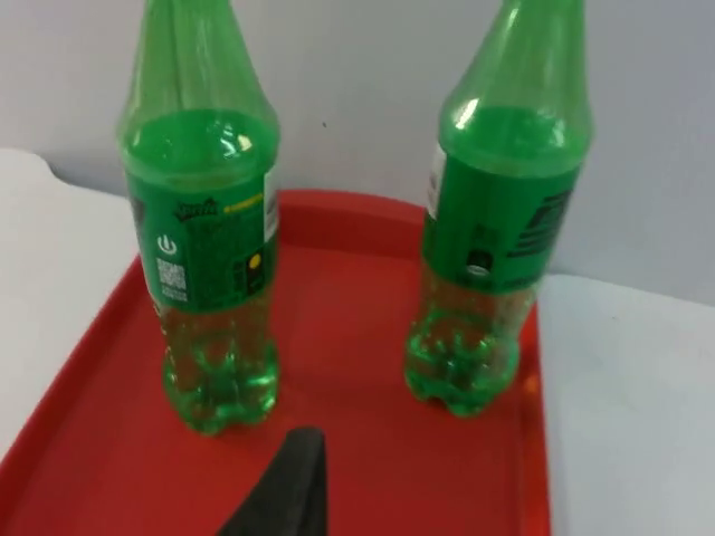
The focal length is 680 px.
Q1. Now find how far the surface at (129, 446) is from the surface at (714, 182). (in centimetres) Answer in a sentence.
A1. The Euclidean distance from the surface at (714, 182) to the surface at (129, 446) measures 36.0 cm.

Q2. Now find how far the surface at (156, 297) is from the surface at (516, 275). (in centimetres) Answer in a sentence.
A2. The Euclidean distance from the surface at (516, 275) to the surface at (156, 297) measures 15.6 cm.

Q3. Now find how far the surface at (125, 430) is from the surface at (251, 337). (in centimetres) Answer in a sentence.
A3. The Euclidean distance from the surface at (251, 337) to the surface at (125, 430) measures 8.9 cm.

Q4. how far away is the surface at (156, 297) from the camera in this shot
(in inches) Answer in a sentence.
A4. In this image, the depth of the surface at (156, 297) is roughly 11.4 in.

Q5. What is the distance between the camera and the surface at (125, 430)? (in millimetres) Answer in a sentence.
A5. The estimated depth of the surface at (125, 430) from the camera is 350 mm.

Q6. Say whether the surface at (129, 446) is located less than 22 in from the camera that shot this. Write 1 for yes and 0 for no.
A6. 1

